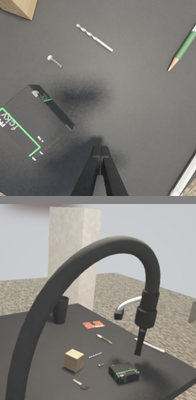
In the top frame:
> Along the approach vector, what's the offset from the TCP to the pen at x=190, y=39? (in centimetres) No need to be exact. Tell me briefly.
It's 4 cm.
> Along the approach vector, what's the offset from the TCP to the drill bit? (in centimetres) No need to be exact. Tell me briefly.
It's 4 cm.
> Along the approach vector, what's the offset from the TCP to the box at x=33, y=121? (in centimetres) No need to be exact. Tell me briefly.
It's 1 cm.
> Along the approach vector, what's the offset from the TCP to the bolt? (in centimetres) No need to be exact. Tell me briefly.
It's 3 cm.
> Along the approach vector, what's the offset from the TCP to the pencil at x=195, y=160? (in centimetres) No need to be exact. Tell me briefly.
It's 3 cm.
